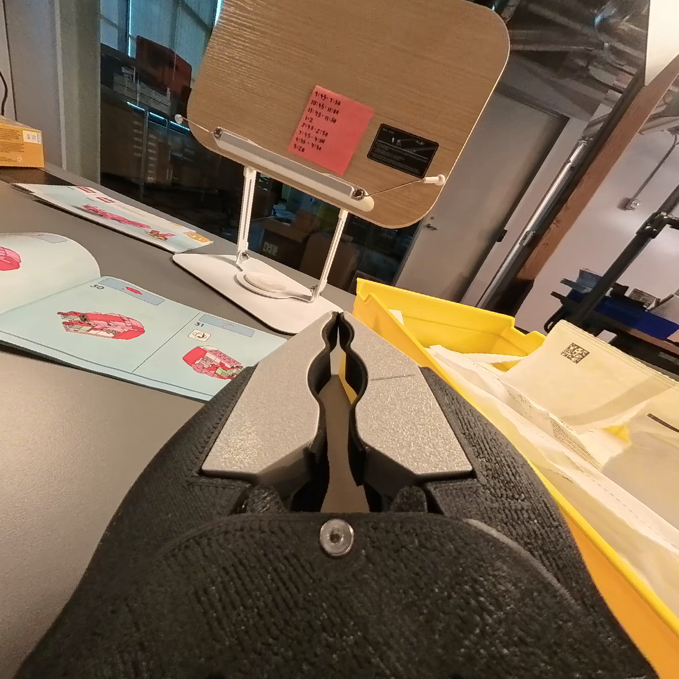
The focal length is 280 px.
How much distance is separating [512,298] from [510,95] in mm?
2313

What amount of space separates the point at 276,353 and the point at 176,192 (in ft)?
14.67

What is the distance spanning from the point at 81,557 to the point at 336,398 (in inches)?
7.27

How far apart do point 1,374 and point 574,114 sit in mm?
4525

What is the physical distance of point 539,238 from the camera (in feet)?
7.74

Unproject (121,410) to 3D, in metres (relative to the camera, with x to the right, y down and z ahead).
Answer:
(-0.134, 0.044, 0.176)

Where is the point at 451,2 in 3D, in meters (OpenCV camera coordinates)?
(0.118, -0.354, 0.299)

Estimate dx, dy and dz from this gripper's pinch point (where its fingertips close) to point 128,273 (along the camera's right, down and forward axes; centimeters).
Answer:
(-23.4, -6.0, 16.4)

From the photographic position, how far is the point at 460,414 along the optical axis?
0.08 metres

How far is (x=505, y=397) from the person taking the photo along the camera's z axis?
8.00 inches

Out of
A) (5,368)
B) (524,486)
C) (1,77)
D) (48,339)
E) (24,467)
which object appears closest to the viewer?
(524,486)

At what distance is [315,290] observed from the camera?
0.42m

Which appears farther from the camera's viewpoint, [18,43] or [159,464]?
[18,43]

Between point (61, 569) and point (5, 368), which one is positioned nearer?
point (61, 569)

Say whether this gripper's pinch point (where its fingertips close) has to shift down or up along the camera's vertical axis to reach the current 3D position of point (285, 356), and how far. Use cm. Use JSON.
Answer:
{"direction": "down", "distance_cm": 2.0}

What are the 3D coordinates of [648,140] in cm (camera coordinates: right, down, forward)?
(366.8, -236.0, 338.6)

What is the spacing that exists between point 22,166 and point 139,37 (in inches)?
152.01

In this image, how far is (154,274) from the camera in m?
0.34

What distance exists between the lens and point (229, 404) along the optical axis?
0.08 meters

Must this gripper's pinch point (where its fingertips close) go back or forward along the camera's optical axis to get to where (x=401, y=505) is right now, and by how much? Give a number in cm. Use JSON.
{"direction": "back", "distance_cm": 9.5}

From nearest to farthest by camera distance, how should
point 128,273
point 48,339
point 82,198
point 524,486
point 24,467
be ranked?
point 524,486
point 24,467
point 48,339
point 128,273
point 82,198

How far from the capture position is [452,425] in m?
0.07

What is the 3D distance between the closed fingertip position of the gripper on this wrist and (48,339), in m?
0.21

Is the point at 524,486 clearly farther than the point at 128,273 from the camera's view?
No

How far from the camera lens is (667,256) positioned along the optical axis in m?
3.81

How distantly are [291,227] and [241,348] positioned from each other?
2857mm

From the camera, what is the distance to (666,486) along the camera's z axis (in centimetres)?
14.5
